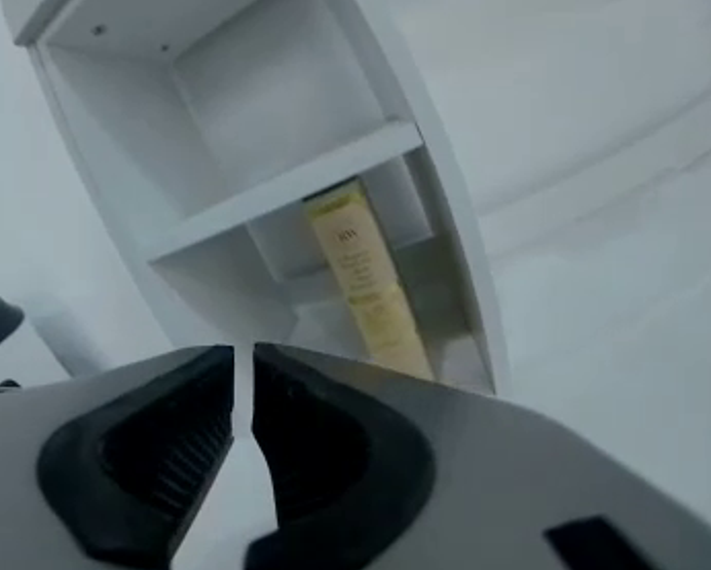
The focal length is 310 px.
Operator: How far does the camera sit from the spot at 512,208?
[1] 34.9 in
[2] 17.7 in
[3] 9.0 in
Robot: [2]
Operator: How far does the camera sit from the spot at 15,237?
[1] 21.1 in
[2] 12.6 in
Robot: [1]
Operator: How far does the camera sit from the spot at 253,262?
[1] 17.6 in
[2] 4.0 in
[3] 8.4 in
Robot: [1]
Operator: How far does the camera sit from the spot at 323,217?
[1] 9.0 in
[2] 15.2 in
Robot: [1]
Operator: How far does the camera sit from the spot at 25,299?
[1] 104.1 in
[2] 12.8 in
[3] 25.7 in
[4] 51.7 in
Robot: [3]
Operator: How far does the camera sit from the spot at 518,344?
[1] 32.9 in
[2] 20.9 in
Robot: [2]
